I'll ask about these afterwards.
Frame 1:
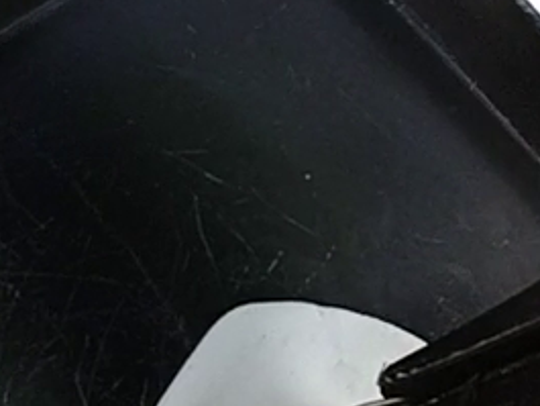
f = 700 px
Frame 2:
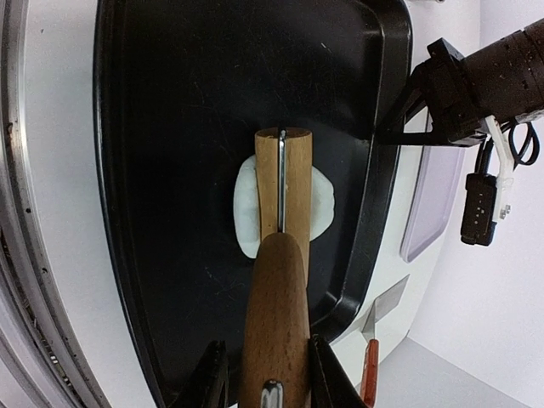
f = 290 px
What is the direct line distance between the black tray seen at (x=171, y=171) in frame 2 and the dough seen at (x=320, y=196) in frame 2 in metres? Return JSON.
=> {"result_m": 0.089}
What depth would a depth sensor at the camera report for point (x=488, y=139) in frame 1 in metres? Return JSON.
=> {"result_m": 0.169}
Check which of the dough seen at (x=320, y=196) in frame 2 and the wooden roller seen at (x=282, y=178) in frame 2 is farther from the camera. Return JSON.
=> {"result": "dough"}
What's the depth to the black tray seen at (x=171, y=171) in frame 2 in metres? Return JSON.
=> {"result_m": 0.144}
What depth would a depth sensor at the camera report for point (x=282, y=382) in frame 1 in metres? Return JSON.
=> {"result_m": 0.126}
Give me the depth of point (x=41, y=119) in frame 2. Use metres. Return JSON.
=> {"result_m": 0.096}
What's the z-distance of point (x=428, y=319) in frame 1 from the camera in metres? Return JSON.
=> {"result_m": 0.143}
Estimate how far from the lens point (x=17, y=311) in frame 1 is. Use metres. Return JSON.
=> {"result_m": 0.110}
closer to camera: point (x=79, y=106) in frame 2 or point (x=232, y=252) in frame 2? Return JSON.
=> {"result": "point (x=79, y=106) in frame 2"}
